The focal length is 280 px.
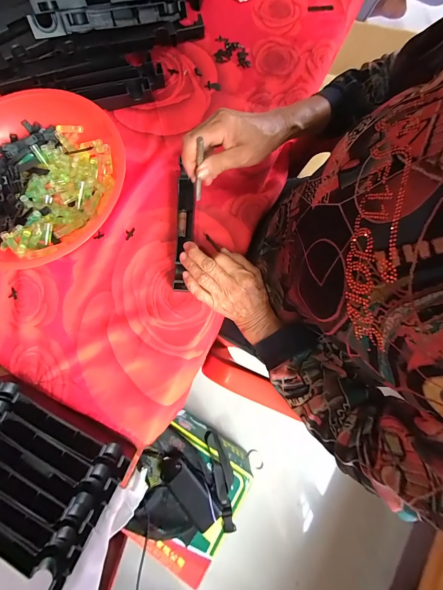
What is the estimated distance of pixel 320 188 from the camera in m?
0.287

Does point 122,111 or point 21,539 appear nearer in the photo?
point 21,539

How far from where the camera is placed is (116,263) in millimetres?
386

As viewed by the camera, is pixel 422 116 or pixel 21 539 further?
pixel 21 539

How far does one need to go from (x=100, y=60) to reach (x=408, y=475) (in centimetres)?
64.2

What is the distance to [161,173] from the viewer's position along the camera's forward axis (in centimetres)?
39.4

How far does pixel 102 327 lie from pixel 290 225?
28.4cm

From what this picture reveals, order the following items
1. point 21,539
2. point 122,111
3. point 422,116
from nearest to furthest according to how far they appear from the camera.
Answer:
point 422,116 < point 21,539 < point 122,111

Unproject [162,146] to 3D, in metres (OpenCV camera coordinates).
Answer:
(-0.093, -0.238, 0.394)

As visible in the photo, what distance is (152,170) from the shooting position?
39.0cm

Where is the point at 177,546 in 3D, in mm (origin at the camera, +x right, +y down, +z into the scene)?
(-116, 596, 787)

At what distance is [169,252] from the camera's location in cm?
39.1

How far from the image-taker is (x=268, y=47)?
43.6 centimetres

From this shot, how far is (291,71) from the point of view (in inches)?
17.06

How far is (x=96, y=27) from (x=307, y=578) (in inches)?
60.05

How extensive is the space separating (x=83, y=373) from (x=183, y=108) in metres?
0.428

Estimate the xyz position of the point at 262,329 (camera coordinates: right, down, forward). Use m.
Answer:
(0.051, 0.038, 0.386)

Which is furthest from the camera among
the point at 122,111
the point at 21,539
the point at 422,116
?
the point at 122,111

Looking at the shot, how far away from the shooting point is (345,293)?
0.745ft

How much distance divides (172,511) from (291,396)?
62.0 centimetres

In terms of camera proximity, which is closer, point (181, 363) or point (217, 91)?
point (181, 363)

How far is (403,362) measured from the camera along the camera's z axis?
20.8cm

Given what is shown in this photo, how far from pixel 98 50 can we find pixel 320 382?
57.9 centimetres
